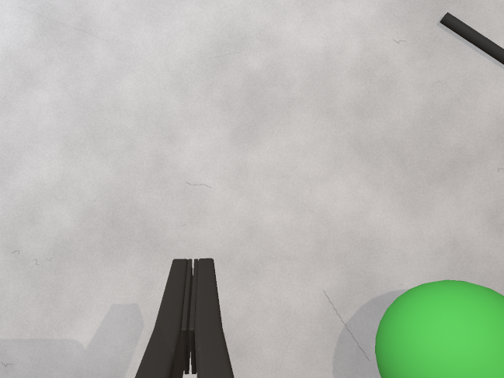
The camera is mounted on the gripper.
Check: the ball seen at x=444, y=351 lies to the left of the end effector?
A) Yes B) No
B)
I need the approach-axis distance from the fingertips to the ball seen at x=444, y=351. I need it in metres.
0.009 m
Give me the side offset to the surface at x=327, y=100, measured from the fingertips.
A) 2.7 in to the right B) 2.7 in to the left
A)
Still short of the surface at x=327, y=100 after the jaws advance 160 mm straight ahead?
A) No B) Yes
A)
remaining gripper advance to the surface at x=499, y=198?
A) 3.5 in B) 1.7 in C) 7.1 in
A)
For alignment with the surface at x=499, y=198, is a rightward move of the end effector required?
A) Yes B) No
A)
